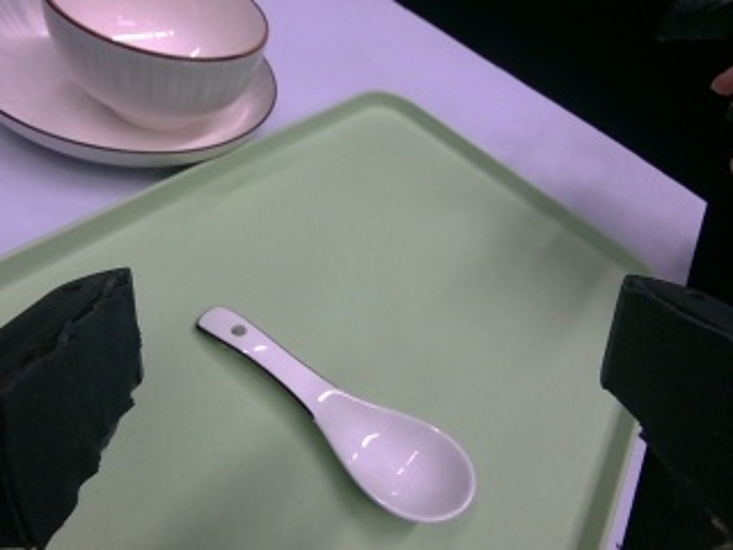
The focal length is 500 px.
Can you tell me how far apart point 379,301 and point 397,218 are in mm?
73

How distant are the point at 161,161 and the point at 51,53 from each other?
131mm

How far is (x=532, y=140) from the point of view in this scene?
18.40 inches

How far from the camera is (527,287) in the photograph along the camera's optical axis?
0.326 meters

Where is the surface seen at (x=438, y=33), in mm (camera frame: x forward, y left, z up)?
(563, -80, 270)

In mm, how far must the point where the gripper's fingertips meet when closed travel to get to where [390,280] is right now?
172

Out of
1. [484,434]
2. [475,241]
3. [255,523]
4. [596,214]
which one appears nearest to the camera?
[255,523]

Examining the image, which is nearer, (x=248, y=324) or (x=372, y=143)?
(x=248, y=324)

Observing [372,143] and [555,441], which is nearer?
[555,441]

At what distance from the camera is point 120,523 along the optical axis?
0.163 meters

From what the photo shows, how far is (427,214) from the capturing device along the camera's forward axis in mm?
338

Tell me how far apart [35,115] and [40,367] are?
26.5cm

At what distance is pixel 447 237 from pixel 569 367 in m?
0.106

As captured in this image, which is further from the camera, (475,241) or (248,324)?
(475,241)

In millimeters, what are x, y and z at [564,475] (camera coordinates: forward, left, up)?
(244, -94, -95)

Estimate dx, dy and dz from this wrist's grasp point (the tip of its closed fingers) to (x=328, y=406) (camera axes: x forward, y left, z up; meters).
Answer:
(0.096, 0.016, -0.048)

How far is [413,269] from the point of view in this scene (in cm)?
29.8

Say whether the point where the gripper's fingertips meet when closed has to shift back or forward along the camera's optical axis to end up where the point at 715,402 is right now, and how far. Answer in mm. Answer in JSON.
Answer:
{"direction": "back", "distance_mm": 43}

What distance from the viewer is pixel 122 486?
0.557ft

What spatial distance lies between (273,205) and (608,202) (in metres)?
0.302

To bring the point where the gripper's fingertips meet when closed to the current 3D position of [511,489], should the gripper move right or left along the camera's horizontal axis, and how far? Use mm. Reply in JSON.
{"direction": "right", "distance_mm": 65}

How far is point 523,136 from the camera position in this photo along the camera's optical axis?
1.532 ft

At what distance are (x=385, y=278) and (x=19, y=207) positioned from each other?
0.192m

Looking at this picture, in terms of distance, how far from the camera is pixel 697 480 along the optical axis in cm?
7.5

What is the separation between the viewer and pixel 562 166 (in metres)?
0.456

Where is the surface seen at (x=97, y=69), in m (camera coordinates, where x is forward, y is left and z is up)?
(0.230, 0.130, 0.100)

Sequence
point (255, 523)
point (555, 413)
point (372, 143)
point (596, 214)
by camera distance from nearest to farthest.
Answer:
1. point (255, 523)
2. point (555, 413)
3. point (372, 143)
4. point (596, 214)
